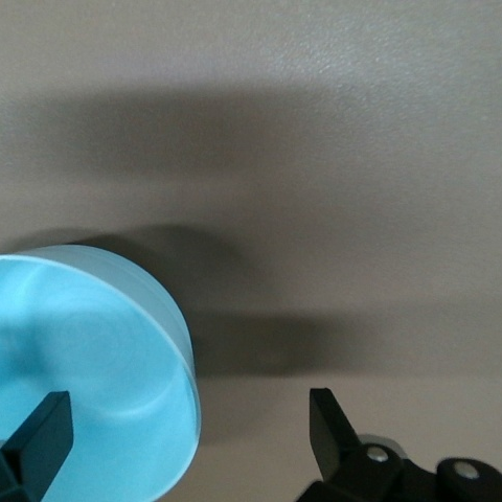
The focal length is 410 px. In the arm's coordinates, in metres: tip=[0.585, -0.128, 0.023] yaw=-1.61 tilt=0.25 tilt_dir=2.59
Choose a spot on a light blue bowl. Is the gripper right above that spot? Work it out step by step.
Light blue bowl: at (0, 332)
Going straight down, the gripper lands at: (191, 399)
Error right in the image ≈ -0.096 m
Error up in the image ≈ 0.012 m
Image right, in the arm's axes = (cos(yaw), sin(yaw)) = (cos(-1.61), sin(-1.61)) = (-0.039, -0.999)
Image up, in the arm's axes = (-sin(yaw), cos(yaw)) = (0.999, -0.039)
Move = error right · image right + error up · image up = -0.096 · (-0.039, -0.999) + 0.012 · (0.999, -0.039) = (0.016, 0.095) m
New position = tip + move = (0.585, -0.128) + (0.016, 0.095) = (0.601, -0.033) m
Length of the move = √(0.016² + 0.095²) = 0.096 m
Lined up (within 0.02 m)? 0.096 ≥ 0.02, so no
